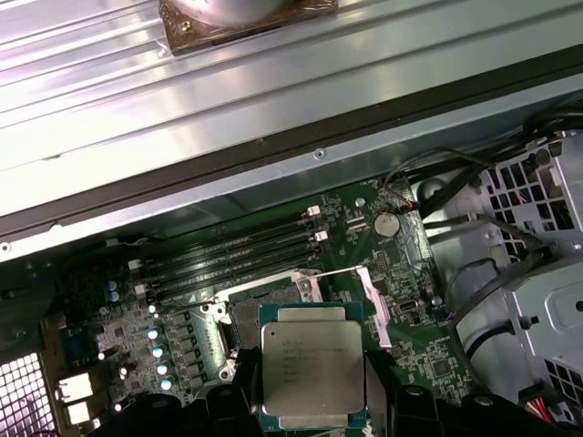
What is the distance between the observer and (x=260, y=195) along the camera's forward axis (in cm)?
23.7

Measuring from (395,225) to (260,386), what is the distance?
0.187 m

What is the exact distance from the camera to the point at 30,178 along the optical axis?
0.314m

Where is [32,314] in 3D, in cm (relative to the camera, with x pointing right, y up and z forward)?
(-17.2, -6.1, 23.7)

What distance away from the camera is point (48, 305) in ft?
0.814

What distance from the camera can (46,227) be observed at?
150 millimetres

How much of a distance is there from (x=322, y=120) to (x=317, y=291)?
167mm

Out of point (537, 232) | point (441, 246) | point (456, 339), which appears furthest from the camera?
point (441, 246)

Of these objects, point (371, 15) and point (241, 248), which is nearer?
point (241, 248)

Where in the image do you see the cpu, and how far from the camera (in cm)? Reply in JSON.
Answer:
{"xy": [312, 366], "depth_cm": 14.7}

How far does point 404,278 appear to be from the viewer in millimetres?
293

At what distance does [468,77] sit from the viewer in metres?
0.154

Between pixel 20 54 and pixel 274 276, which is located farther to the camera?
pixel 20 54

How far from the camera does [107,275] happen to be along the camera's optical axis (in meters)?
0.297

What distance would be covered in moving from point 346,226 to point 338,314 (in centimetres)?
14.9

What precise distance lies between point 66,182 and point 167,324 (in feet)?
0.505

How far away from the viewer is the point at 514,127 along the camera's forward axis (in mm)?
262

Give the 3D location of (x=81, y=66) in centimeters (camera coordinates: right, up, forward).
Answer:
(-18.9, 14.2, 32.1)
